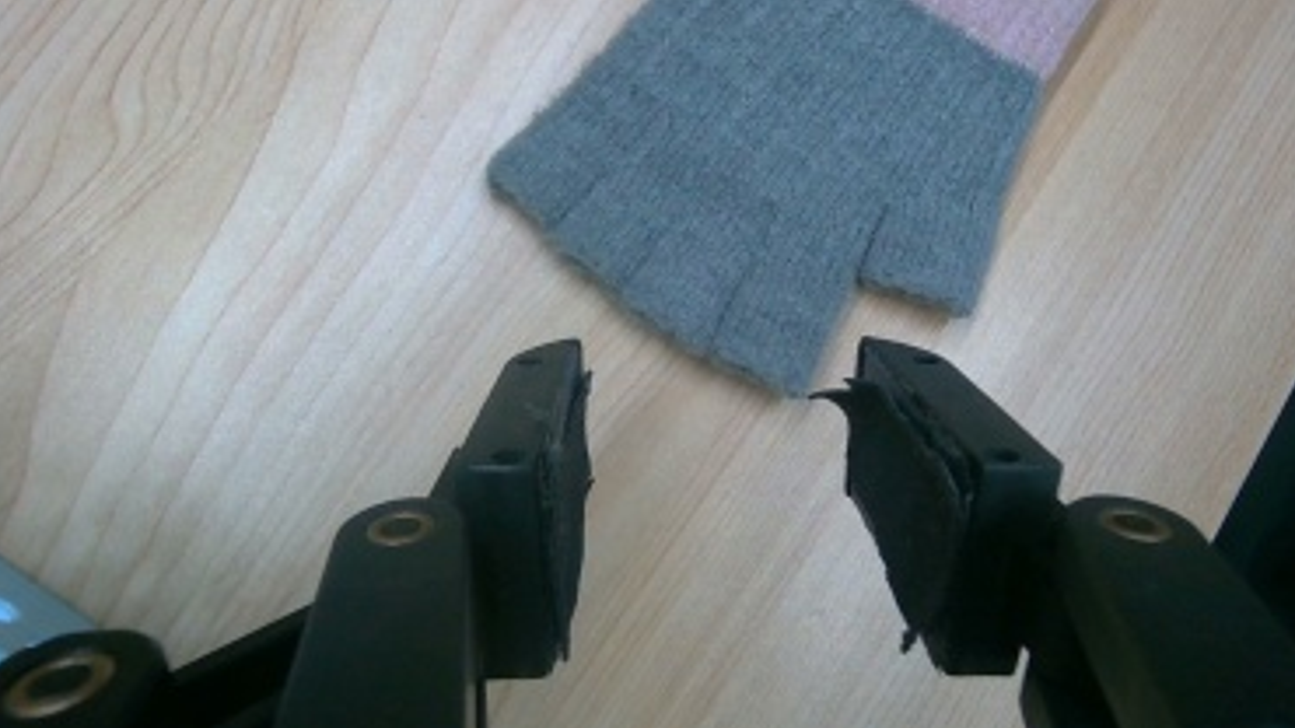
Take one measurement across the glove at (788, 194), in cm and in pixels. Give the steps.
Physical size: about 12.2 cm
Edges: (502, 194), (1002, 194)
Size in pixels = 1002 - 502 = 500 px
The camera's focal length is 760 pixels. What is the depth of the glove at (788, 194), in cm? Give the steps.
Depth = focal length * physical size / size in pixels = 760 * 12.2 / 500 = 18.5 cm
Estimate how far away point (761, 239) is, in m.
0.180
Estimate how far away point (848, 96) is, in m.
0.186
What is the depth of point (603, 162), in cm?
18.2
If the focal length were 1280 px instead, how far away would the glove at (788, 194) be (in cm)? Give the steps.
Depth = focal length * physical size / size in pixels = 1280 * 12.2 / 500 = 31.2 cm
